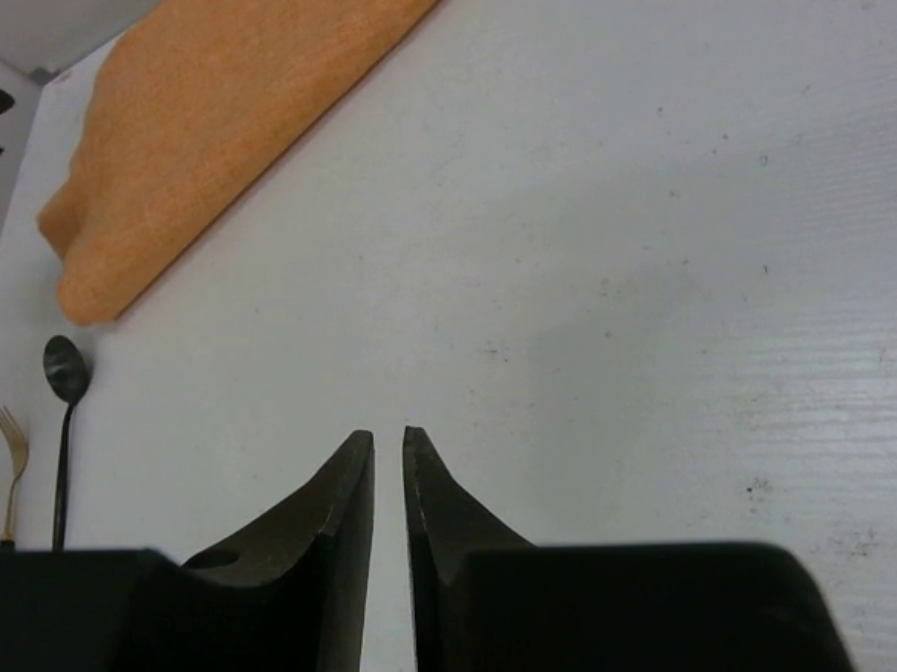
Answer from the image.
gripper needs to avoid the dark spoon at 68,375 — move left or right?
right
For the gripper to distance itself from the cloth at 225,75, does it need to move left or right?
right
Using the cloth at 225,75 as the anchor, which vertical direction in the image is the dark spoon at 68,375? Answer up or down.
down
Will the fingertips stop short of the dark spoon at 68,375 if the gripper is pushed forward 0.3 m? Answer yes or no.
No
